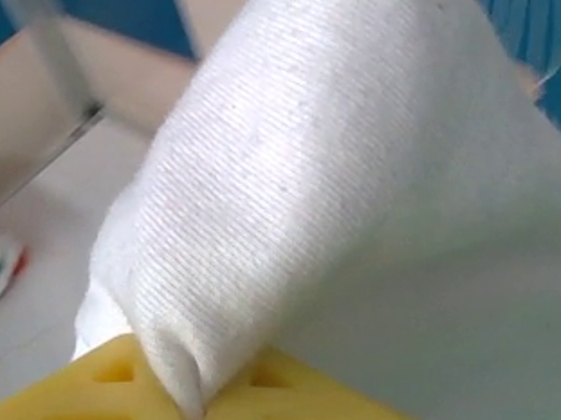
**Question:** How distant is pixel (x=336, y=388) from pixel (x=87, y=103), in meters?
**Answer:** 0.906 metres

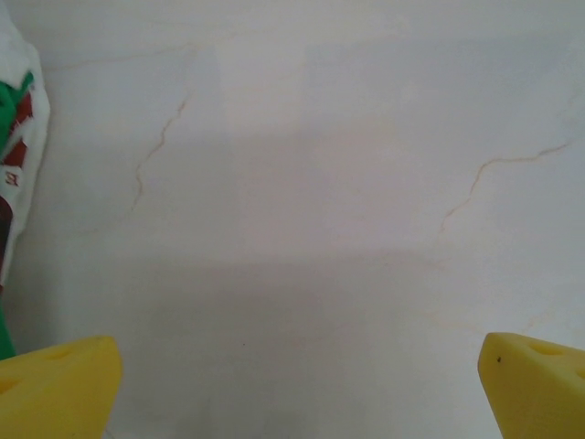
**Question:** How distant is pixel (x=215, y=96) from pixel (x=160, y=280), in meters?
**Answer:** 0.142 metres

